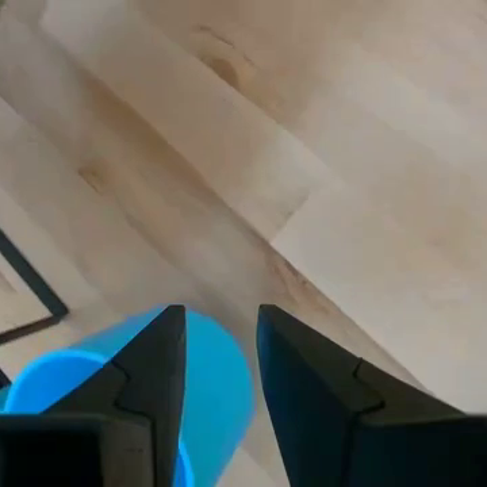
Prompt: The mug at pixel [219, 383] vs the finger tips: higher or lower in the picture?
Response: lower

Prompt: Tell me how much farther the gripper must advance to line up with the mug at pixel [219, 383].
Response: approximately 6.2 cm

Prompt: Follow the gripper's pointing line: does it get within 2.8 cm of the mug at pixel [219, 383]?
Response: nope

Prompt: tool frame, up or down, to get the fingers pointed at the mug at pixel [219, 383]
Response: down

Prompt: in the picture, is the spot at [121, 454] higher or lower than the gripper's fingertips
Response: lower

